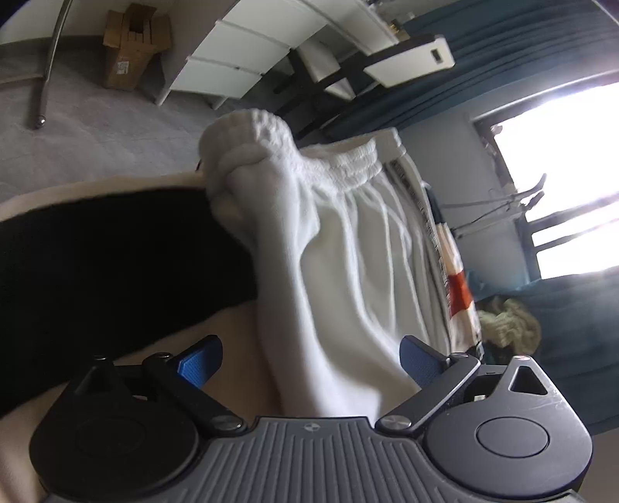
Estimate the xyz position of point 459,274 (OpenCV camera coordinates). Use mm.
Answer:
(354, 12, 655)

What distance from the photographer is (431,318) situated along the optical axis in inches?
15.36

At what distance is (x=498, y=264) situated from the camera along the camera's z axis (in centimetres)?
152.9

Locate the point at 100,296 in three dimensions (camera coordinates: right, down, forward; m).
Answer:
(-0.121, 0.015, 0.127)

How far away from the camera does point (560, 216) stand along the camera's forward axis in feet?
4.211

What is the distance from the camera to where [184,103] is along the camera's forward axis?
0.979 meters

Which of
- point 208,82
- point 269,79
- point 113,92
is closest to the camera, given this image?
point 113,92

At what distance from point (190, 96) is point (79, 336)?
4.200ft

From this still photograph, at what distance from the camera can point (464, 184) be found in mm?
1556

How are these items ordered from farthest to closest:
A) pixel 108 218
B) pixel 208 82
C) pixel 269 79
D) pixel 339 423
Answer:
pixel 269 79, pixel 208 82, pixel 108 218, pixel 339 423

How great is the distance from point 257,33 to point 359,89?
2.807ft

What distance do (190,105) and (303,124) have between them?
0.741 m

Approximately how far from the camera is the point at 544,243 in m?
1.382

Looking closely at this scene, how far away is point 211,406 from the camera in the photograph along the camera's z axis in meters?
0.067

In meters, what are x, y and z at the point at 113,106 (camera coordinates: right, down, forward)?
(-0.744, -0.596, 0.724)

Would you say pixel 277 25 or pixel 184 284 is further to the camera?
pixel 277 25

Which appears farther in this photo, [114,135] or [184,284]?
[114,135]

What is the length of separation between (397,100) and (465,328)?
5.025ft

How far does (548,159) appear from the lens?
4.162ft

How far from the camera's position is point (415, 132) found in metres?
1.642

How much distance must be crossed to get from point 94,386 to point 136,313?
8.0cm

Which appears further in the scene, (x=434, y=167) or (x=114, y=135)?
(x=434, y=167)

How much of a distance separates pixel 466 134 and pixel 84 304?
1.924 meters
